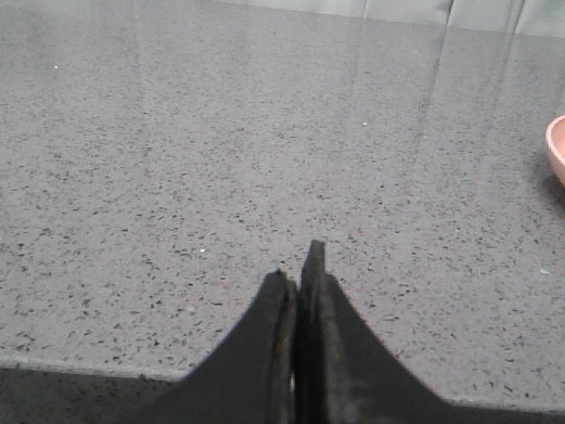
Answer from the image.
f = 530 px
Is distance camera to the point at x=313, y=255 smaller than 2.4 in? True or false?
False.
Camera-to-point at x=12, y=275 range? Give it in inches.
~8.6 in.
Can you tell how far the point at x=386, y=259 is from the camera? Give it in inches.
~9.6 in.
